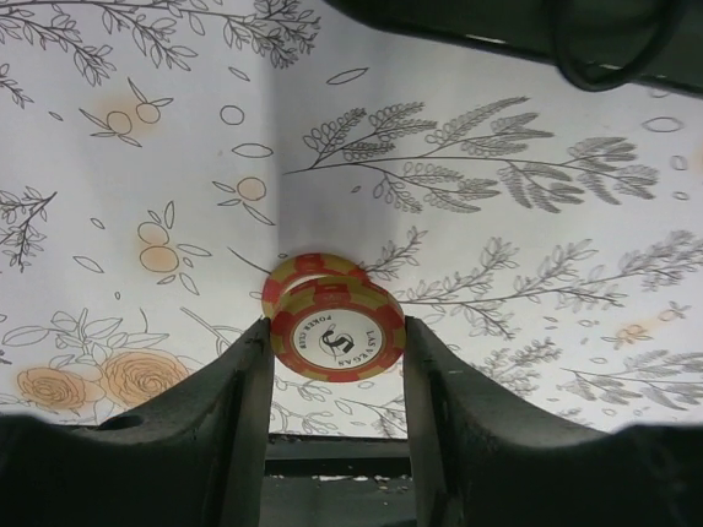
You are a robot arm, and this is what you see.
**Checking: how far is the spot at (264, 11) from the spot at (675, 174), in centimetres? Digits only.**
12.8

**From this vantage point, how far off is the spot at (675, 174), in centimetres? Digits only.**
14.6

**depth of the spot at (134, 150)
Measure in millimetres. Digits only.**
137

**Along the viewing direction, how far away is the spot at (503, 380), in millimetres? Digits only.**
199

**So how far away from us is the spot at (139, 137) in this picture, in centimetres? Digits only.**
13.5

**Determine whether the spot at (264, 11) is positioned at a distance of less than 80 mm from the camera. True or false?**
False.

